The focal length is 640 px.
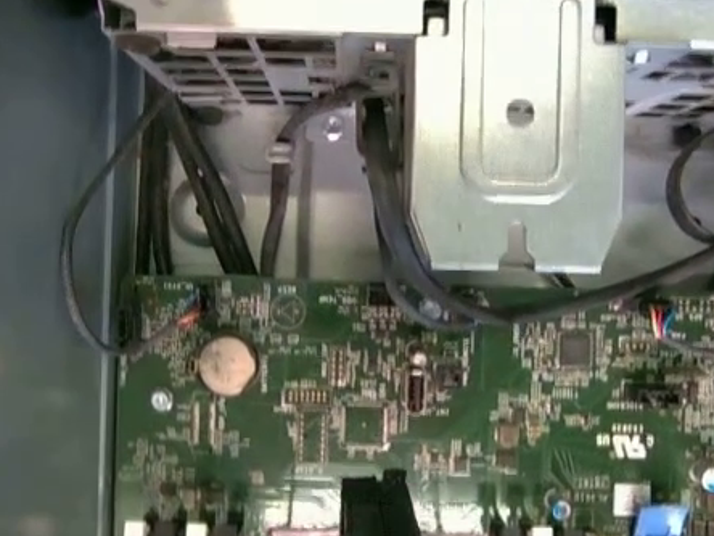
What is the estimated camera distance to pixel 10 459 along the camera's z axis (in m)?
0.160

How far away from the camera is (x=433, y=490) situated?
0.756ft

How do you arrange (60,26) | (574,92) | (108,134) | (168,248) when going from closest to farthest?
(574,92)
(60,26)
(108,134)
(168,248)

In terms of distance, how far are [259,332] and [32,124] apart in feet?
0.333

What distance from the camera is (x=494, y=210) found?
14.4cm

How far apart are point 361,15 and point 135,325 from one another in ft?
0.448

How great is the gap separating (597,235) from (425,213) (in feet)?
0.129

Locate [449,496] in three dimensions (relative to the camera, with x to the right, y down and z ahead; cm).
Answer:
(3.3, 8.1, 23.1)

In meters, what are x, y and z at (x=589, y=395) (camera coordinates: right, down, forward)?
(0.082, 0.045, 0.231)

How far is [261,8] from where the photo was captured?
14.3cm

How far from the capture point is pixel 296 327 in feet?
0.745

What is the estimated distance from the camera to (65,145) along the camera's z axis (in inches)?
7.13

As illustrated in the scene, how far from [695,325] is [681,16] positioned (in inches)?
4.89

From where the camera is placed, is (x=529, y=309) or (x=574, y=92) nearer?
(x=574, y=92)

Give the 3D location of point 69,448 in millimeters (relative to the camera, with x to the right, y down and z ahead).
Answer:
(-89, 56, 196)

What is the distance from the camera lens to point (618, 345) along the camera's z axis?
0.755ft

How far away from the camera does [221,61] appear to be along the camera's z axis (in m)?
0.173

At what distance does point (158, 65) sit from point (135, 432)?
128 millimetres

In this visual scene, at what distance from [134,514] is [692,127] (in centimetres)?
25.1

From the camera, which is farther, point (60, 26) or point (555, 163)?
point (60, 26)

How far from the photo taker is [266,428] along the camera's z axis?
228 millimetres

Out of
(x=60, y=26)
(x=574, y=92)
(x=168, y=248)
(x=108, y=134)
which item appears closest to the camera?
(x=574, y=92)
